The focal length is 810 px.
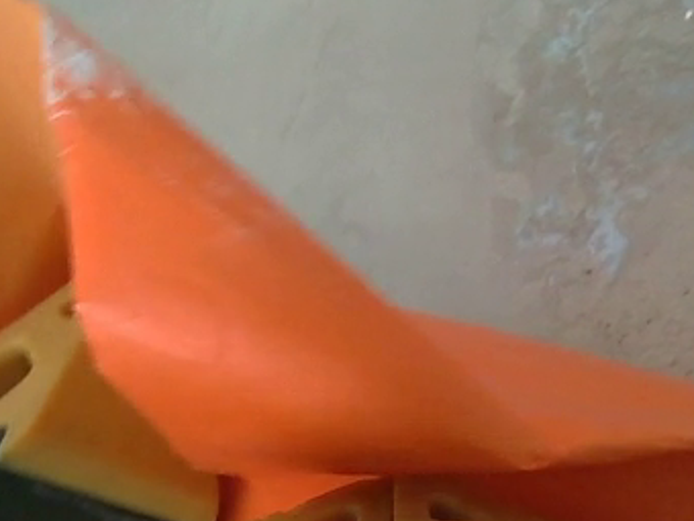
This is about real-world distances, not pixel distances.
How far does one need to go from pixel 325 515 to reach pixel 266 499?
0.027 metres

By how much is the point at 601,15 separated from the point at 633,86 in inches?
1.22

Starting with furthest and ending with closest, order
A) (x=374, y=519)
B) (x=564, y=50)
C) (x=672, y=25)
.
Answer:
(x=564, y=50) → (x=672, y=25) → (x=374, y=519)

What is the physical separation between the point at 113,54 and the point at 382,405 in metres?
0.467

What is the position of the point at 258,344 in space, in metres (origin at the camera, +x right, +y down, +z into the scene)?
(-0.009, 0.009, 0.085)

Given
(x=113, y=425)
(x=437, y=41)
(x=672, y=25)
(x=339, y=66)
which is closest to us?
(x=113, y=425)

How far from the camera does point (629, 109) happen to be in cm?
25.4

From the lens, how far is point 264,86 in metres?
0.390

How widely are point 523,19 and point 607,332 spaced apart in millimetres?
120

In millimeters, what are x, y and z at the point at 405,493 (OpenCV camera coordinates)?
(6, 25, 87)

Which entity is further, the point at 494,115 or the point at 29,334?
the point at 494,115

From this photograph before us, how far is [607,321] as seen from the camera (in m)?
0.248

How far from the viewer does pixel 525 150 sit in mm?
280

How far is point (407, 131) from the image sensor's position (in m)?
0.320

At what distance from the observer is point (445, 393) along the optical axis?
3.30 inches

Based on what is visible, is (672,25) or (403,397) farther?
(672,25)

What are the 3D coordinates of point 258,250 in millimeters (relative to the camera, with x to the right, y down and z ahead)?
(-9, -1, 87)

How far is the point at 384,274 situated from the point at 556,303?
0.077m

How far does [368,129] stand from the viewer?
1.101 ft

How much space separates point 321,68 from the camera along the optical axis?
36.4cm

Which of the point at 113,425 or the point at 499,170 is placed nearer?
the point at 113,425

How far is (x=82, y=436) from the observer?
104 mm

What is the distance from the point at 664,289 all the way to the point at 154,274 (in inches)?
7.46
